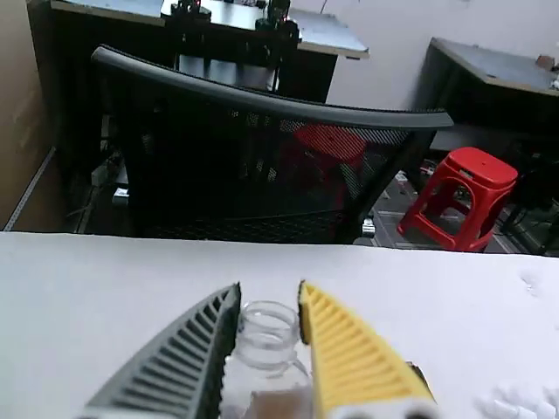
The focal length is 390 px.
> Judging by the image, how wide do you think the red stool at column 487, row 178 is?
0.39 m
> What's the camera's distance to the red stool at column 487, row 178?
1.80 m
